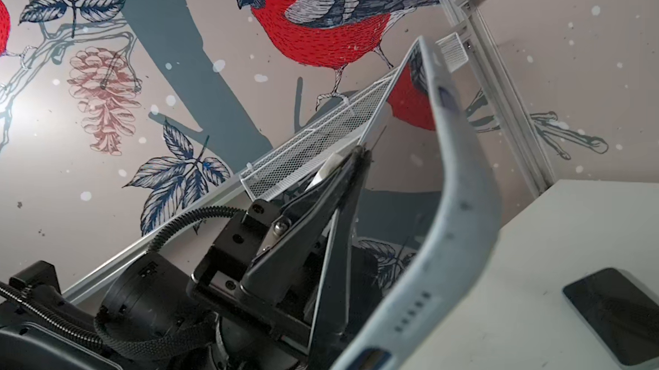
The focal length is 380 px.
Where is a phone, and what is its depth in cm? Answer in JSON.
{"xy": [640, 333], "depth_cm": 40.9}
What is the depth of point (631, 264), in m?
0.50
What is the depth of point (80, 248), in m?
0.65
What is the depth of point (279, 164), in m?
0.67
